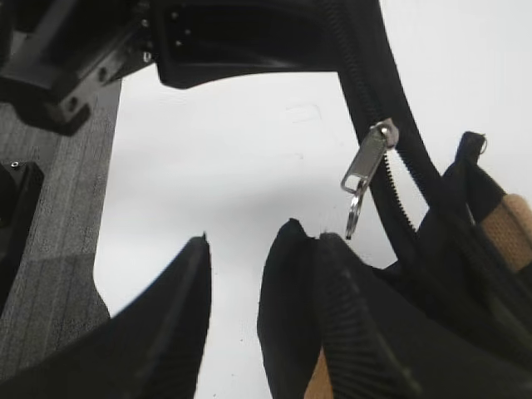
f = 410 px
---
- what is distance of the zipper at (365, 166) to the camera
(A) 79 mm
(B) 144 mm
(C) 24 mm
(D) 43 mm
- B
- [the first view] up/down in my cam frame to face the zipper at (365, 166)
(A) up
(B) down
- A
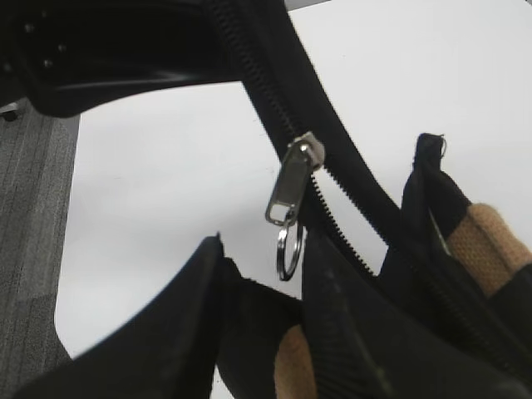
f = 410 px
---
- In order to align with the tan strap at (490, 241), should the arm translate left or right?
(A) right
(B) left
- A
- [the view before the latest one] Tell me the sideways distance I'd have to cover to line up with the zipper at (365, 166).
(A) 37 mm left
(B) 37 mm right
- B
